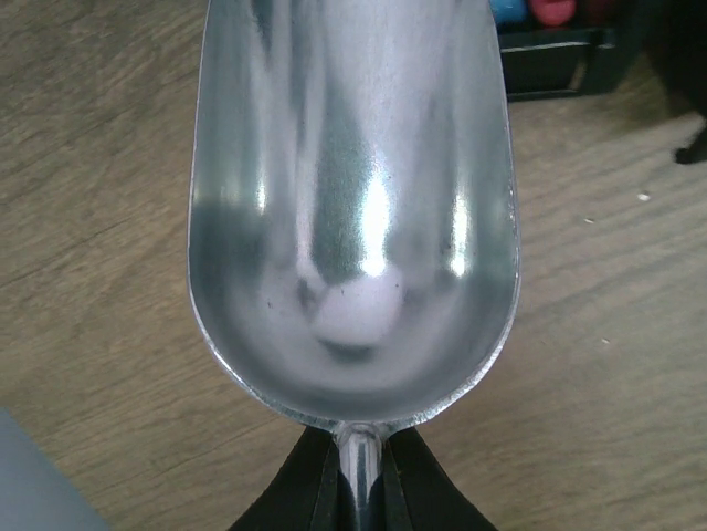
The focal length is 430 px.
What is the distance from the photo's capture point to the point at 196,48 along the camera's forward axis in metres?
0.188

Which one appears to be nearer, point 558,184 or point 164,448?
point 558,184

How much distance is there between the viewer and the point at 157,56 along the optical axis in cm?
19.1

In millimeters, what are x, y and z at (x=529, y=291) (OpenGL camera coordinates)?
(84, -11, -211)

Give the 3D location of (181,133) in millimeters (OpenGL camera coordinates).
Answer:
(-83, 64, -202)

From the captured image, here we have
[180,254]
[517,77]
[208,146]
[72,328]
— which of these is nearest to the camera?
[208,146]

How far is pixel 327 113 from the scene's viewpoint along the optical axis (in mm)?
95

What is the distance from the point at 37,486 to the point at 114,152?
24.6 centimetres

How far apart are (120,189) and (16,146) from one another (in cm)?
5.5

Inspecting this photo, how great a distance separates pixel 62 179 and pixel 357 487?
0.225 meters

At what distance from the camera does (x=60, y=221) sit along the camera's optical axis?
22.3 cm

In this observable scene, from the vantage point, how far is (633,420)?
9.08 inches

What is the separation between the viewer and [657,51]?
0.562 ft

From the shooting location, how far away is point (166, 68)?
0.193 meters

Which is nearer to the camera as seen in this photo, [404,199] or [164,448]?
[404,199]

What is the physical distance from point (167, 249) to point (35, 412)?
15.4 centimetres

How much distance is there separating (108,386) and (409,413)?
24.8 cm

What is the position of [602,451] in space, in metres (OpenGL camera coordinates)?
(0.137, -0.102, -0.239)

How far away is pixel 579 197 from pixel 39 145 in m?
0.259

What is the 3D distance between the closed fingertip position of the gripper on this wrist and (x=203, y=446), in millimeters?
211

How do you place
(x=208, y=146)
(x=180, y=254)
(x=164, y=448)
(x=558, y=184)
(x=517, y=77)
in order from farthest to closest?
(x=164, y=448) → (x=180, y=254) → (x=558, y=184) → (x=517, y=77) → (x=208, y=146)

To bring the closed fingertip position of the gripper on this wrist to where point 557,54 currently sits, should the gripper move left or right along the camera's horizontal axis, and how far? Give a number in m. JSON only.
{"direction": "right", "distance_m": 0.063}

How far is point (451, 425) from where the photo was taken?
0.797ft

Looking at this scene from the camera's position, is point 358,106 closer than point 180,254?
Yes

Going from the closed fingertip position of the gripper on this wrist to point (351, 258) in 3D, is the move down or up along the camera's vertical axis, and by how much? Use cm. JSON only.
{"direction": "up", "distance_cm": 3.7}

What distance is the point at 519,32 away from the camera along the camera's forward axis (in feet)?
0.442

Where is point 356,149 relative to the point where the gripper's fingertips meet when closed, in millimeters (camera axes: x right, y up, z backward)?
(-1, 61, 0)
